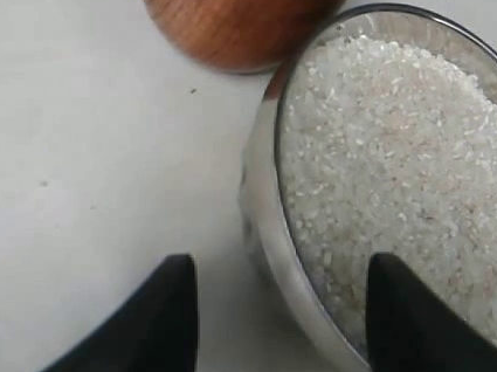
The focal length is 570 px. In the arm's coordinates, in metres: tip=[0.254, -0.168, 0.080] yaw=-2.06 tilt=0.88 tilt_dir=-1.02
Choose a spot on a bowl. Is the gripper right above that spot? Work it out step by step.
Bowl: pixel (236, 1)
Going straight down, the gripper lands at: (138, 324)
Gap right in the picture ≈ 0.005 m
Gap up in the picture ≈ 0.095 m
Picture right, in the arm's axes = (cos(yaw), sin(yaw)) = (cos(-2.06), sin(-2.06)) = (-0.470, -0.883)
Picture up, in the arm's axes = (-sin(yaw), cos(yaw)) = (0.883, -0.470)
Move = gap right × picture right + gap up × picture up = 0.005 × (-0.470, -0.883) + 0.095 × (0.883, -0.470) = (0.082, -0.049) m
New position = tip + move = (0.254, -0.168) + (0.082, -0.049) = (0.336, -0.217) m
Distance to move = √(0.082² + (-0.049)²) = 0.096 m
Lined up (within 0.02 m)? 0.096 ≥ 0.02, so no
